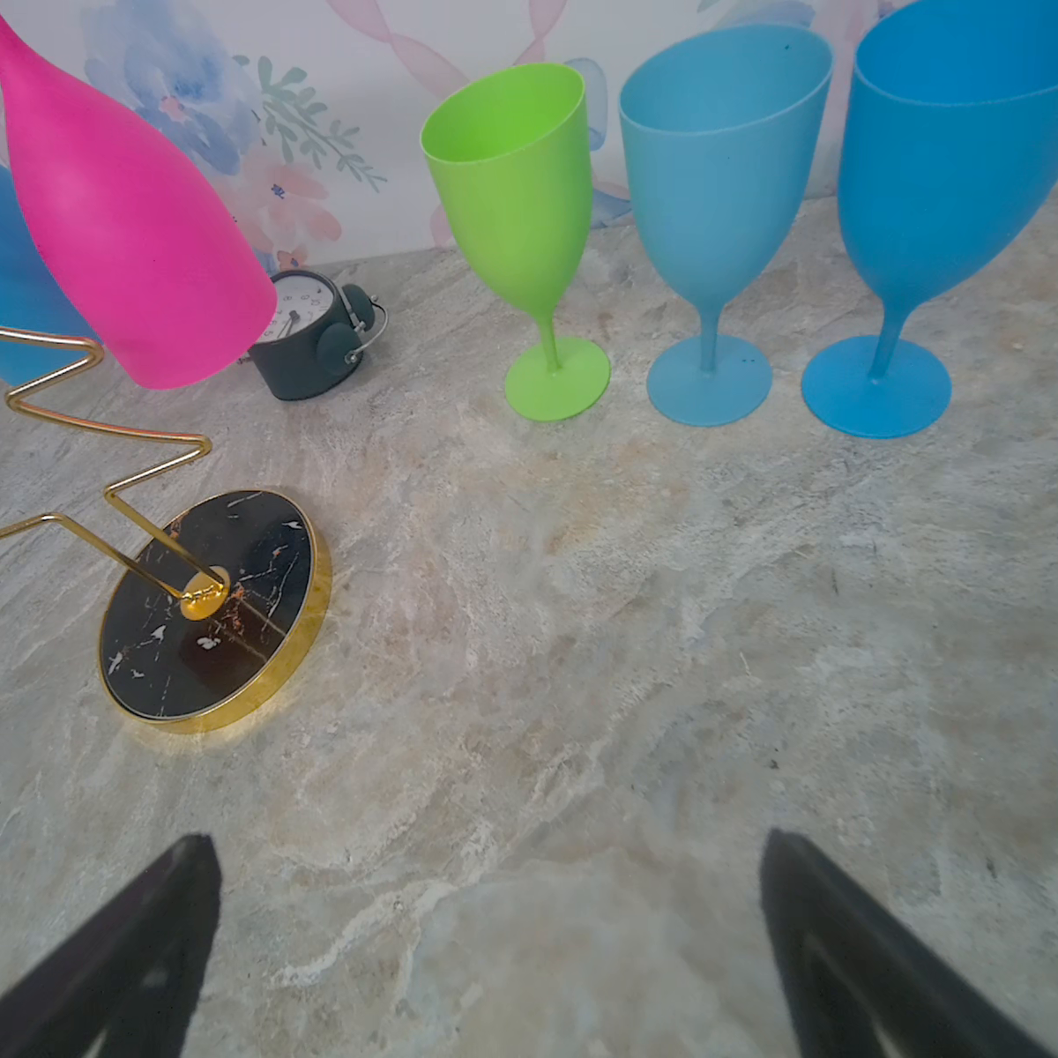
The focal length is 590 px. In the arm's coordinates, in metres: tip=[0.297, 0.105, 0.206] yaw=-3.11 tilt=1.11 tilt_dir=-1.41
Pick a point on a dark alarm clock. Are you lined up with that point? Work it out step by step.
Dark alarm clock: at (314, 343)
Where the gripper would land, going straight down: (603, 937)
Offset right in the picture ≈ -0.166 m
Offset up in the picture ≈ 0.351 m
Picture right, in the arm's axes = (cos(yaw), sin(yaw)) = (cos(-3.11), sin(-3.11)) = (-1.000, -0.032)
Picture up, in the arm's axes = (-sin(yaw), cos(yaw)) = (0.032, -1.000)
Move = offset right · picture right + offset up · picture up = -0.166 · (-1.000, -0.032) + 0.351 · (0.032, -1.000) = (0.177, -0.346) m
New position = tip + move = (0.297, 0.105) + (0.177, -0.346) = (0.474, -0.241) m
Distance to move = √(0.177² + (-0.346)²) = 0.389 m
Lined up (within 0.02 m)? 0.389 ≥ 0.02, so no
